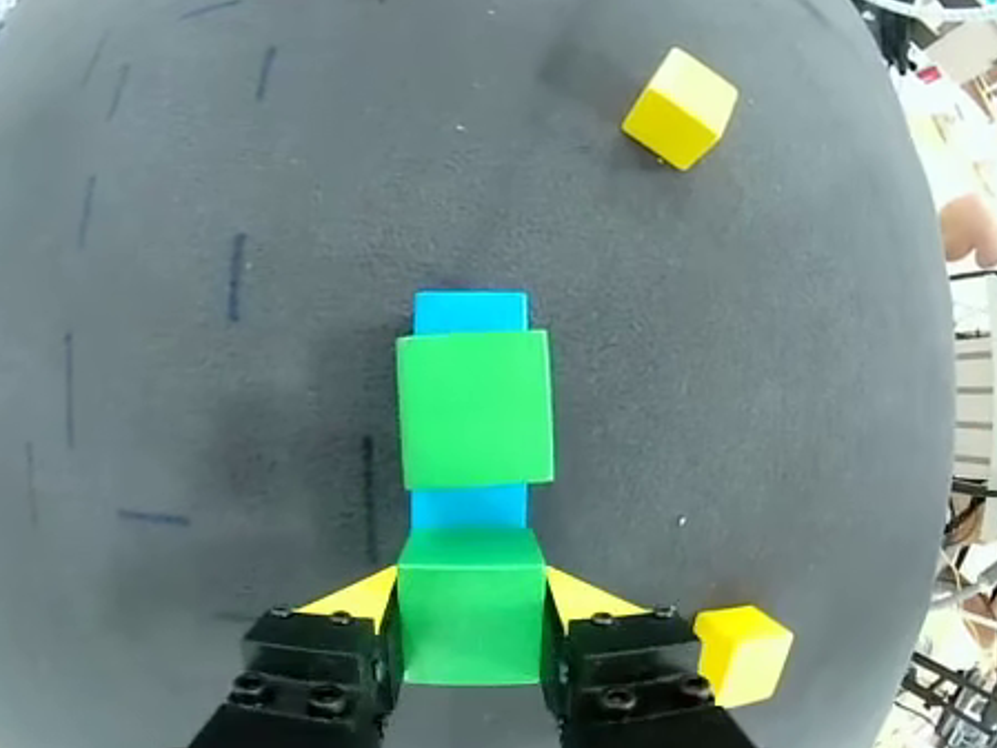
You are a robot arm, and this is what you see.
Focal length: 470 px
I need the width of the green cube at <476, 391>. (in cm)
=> Approximately 2.9 cm
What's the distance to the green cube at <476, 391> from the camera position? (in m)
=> Approximately 0.089 m
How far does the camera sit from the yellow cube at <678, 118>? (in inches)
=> Approximately 5.1 in
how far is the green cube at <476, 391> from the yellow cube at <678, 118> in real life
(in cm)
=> Approximately 12.5 cm
